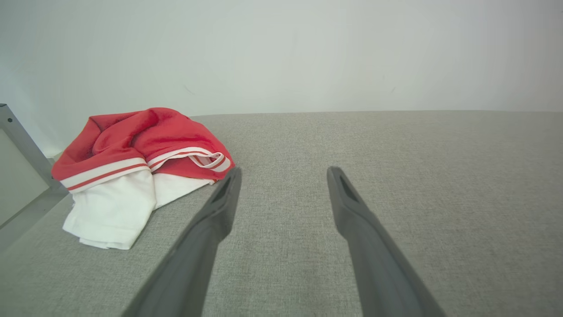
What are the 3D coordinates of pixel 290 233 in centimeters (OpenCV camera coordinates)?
(0.8, 6.1, 20.3)

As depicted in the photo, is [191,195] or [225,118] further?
[225,118]

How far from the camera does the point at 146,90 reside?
24.14 inches

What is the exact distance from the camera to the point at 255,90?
0.603 meters

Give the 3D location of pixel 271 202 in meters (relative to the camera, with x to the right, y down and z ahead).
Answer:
(-0.011, 0.037, 0.232)

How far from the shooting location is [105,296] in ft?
0.563

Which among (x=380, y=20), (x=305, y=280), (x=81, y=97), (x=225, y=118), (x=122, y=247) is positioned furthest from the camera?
(x=81, y=97)

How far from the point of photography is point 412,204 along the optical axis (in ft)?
0.720

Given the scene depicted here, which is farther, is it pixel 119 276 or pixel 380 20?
pixel 380 20

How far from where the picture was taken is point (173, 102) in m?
0.629

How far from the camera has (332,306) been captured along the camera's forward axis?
159 millimetres

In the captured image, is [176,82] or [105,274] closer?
[105,274]

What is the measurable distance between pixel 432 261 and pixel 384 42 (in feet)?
1.779

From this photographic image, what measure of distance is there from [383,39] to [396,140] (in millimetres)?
354

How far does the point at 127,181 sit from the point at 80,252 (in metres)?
0.082

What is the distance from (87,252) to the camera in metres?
0.204

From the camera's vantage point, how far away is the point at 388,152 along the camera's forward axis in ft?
0.963

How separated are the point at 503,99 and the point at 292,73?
23.83 inches

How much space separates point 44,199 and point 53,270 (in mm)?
834

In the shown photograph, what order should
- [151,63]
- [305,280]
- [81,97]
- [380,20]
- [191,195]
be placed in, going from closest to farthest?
[305,280] < [191,195] < [380,20] < [151,63] < [81,97]

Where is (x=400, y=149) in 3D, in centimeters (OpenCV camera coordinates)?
(16.6, -2.6, 29.6)

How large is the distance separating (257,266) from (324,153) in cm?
17.5

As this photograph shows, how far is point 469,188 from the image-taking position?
0.232 m
